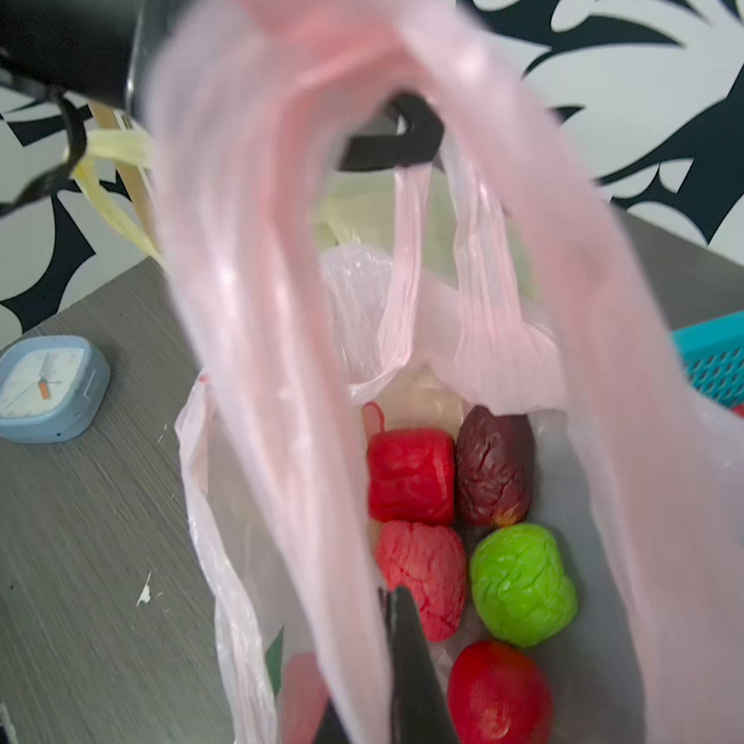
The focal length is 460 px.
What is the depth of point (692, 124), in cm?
47.5
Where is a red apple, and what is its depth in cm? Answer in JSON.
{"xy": [500, 694], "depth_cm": 22.4}
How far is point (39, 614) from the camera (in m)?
0.339
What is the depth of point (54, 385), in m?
0.414
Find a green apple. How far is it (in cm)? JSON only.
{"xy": [523, 585], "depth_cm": 24.8}
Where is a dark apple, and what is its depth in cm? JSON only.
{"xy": [491, 465], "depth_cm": 27.5}
